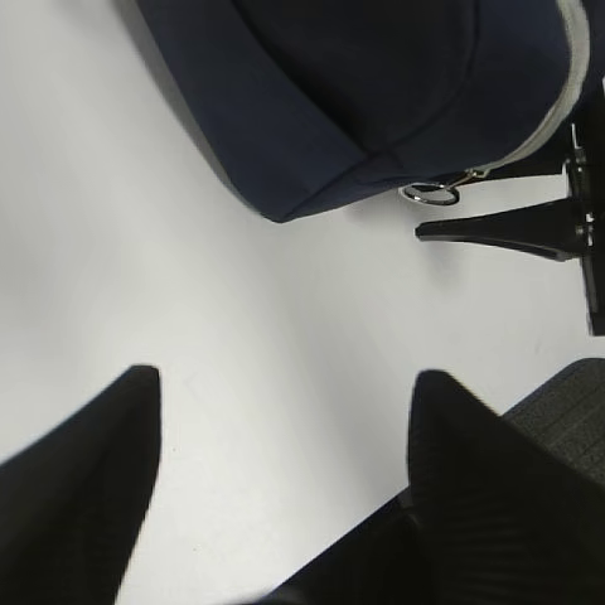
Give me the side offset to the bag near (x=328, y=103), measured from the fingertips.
0.013 metres right.
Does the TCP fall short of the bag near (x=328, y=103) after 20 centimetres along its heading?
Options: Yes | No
No
